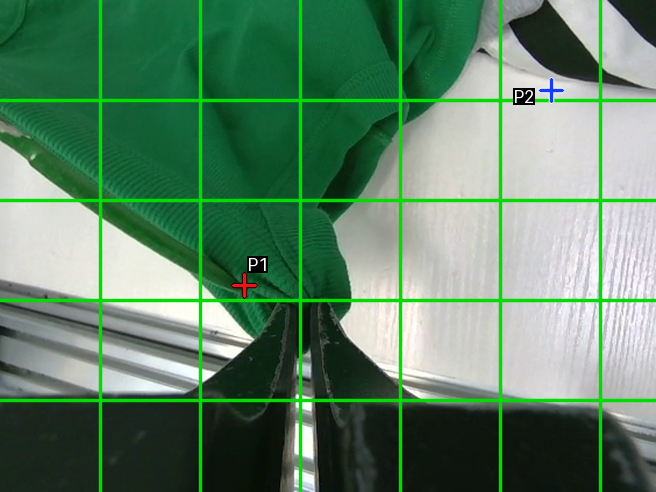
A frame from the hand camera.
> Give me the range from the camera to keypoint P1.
~14.9 centimetres
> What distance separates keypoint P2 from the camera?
~23.8 centimetres
